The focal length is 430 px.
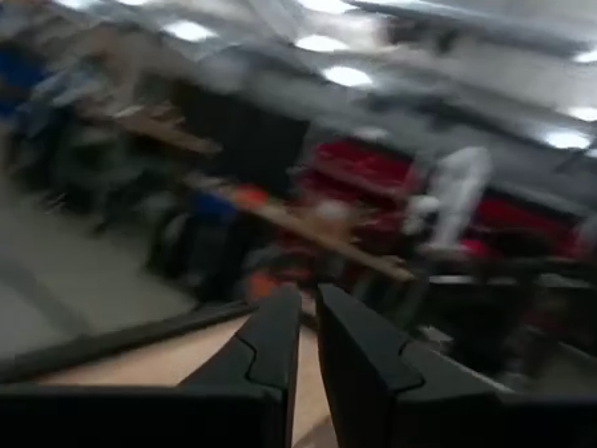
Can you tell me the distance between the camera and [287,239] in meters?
3.516

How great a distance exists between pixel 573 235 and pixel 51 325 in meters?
4.358

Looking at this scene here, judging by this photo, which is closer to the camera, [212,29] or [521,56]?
[521,56]

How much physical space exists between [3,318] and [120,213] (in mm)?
1938

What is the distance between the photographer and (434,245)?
2.727 metres

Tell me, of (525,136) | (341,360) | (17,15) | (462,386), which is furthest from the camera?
(17,15)

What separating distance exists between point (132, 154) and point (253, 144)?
3.583 ft

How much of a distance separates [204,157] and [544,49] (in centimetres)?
299.8

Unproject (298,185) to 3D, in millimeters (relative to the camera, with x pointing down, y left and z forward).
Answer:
(-352, 7, 3972)

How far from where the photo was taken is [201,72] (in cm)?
486.3

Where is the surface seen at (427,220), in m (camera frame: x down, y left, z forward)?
(-0.024, -0.822, 2.818)

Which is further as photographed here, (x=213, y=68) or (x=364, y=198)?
(x=213, y=68)

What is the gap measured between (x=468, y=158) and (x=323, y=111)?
235.8cm

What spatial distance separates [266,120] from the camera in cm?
398.5

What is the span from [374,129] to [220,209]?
6.600 feet

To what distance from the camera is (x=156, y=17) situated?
4.864m

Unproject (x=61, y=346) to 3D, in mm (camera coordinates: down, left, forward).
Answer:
(123, 238, 414)

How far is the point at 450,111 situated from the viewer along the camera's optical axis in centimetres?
440.9

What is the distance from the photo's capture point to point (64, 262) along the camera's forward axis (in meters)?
2.799

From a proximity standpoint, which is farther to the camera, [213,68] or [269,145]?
[213,68]

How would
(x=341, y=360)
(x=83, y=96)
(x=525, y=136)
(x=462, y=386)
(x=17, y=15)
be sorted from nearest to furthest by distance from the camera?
(x=462, y=386) < (x=341, y=360) < (x=83, y=96) < (x=525, y=136) < (x=17, y=15)

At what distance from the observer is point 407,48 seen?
4.364m

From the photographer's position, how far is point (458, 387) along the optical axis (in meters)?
0.059
